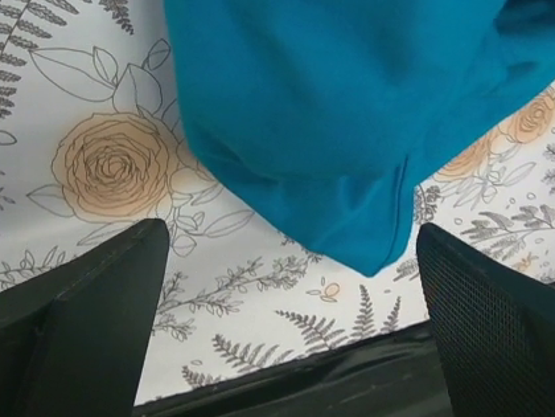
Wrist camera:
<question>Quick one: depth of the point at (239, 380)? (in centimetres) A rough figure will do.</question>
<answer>Maybe 25 cm.</answer>
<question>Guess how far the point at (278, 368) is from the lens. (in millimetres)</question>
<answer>Roughly 256 mm.</answer>
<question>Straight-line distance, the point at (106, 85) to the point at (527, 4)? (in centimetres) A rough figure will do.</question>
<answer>Roughly 15 cm in a straight line.</answer>
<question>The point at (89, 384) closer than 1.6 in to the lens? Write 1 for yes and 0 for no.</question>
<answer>0</answer>
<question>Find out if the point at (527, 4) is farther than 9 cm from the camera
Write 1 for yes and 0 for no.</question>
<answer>1</answer>
